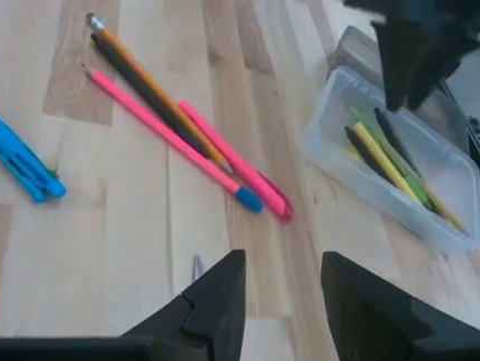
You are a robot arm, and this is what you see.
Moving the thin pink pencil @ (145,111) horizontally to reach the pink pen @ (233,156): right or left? right
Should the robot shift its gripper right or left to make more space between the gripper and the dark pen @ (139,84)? right
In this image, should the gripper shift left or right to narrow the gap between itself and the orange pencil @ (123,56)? left
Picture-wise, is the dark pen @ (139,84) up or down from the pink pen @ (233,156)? up
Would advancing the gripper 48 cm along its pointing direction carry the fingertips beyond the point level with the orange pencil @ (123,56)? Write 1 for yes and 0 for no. 1
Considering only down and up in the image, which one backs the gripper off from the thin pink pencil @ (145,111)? down
